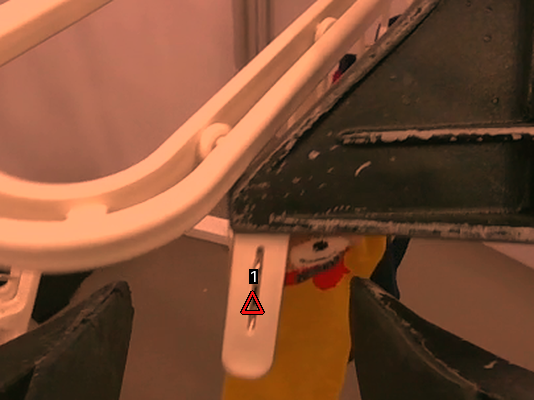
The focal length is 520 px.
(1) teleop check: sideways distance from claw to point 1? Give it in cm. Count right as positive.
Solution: 0.4
